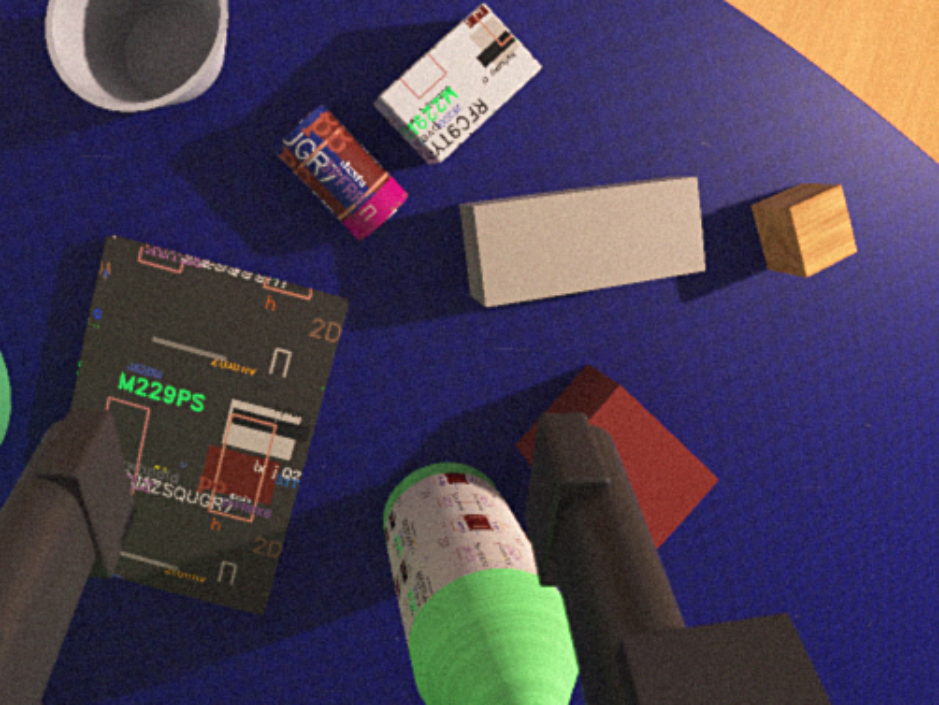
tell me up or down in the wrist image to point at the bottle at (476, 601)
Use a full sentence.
In my own camera frame, to point at the bottle at (476, 601) I have to go down.
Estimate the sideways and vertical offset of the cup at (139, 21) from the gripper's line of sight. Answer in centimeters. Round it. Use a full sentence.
The end effector points straight at the cup at (139, 21) after shifting 12 cm left and 5 cm up.
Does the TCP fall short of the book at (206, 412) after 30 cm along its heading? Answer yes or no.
no
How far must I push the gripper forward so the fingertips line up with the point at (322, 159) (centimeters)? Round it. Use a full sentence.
Measured along the approach axis, the fingertips are short of the point at (322, 159) by 24 cm.
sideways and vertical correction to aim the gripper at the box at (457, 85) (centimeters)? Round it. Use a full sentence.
To point right at the box at (457, 85), I need to shift 4 cm right and 2 cm up.
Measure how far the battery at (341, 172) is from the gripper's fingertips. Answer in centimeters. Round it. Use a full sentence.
The battery at (341, 172) sits 24 cm from the gripper's fingertips.
